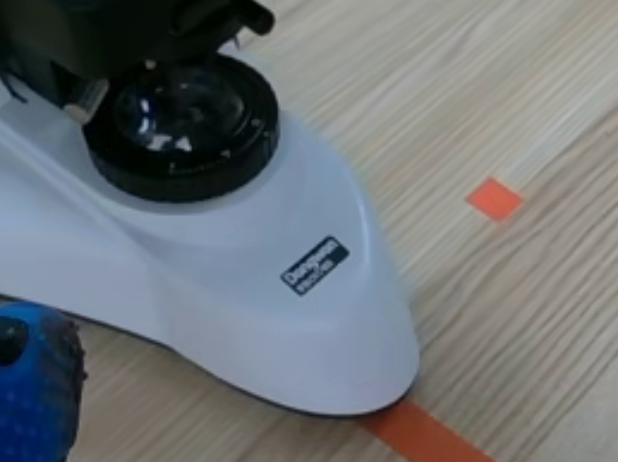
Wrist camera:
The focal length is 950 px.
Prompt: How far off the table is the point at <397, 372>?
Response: The point at <397, 372> is 2.3 centimetres above the table.

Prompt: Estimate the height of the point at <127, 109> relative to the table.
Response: The point at <127, 109> is 9.0 centimetres above the table.

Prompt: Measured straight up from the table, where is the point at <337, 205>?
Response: The point at <337, 205> is 6.0 centimetres above the table.

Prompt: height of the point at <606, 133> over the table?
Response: Relative to the table, the height of the point at <606, 133> is 0.0 centimetres.

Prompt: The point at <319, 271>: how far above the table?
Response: Relative to the table, the height of the point at <319, 271> is 5.6 centimetres.

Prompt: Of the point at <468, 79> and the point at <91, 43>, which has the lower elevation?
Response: The one that's lower is the point at <468, 79>.

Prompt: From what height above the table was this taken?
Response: The lens's height over the table is 29.8 centimetres.

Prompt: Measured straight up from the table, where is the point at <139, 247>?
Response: Measured up from the table, the point at <139, 247> is at 6.5 centimetres.

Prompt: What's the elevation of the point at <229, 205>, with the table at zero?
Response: Relative to the table, the height of the point at <229, 205> is 7.2 centimetres.

